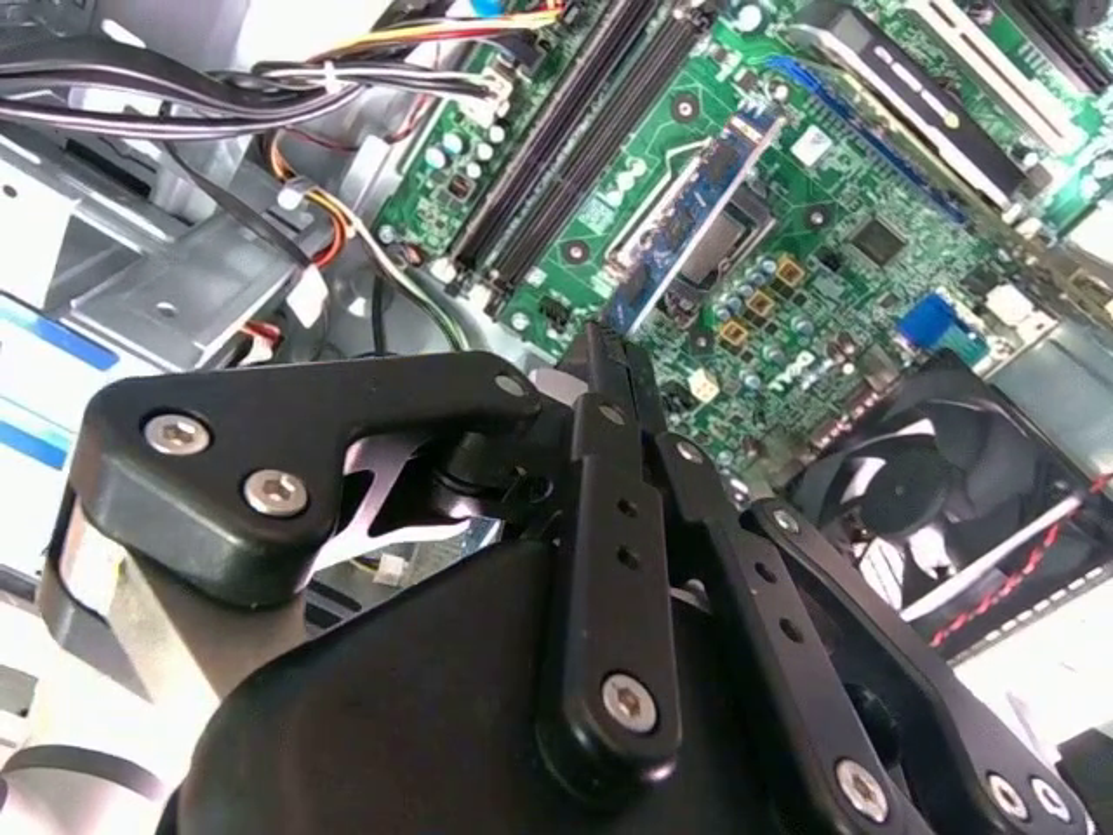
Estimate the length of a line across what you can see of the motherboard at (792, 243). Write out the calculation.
Physical span ~ 26.6 cm
Opposite edges: (383, 243), (1066, 243)
Span in the image = 1066 - 383 = 683 px
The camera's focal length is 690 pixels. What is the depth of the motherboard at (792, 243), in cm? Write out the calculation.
Distance = focal length * physical span / span in the image = 690 * 26.6 / 683 = 26.9 cm
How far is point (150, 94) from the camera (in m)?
0.198
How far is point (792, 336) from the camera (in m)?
0.329
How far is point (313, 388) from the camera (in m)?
0.093
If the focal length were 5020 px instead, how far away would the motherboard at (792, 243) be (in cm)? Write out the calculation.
Distance = focal length * physical span / span in the image = 5020 * 26.6 / 683 = 195.5 cm
